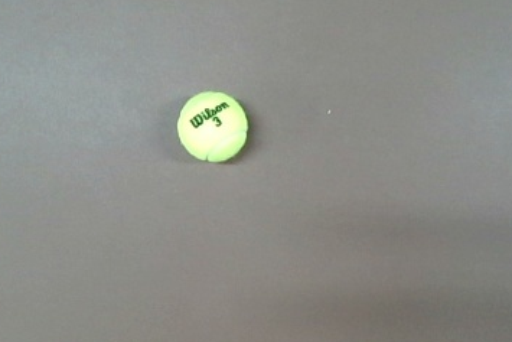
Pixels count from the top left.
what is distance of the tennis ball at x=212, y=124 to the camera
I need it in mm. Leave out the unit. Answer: 529
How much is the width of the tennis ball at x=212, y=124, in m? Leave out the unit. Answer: 0.065
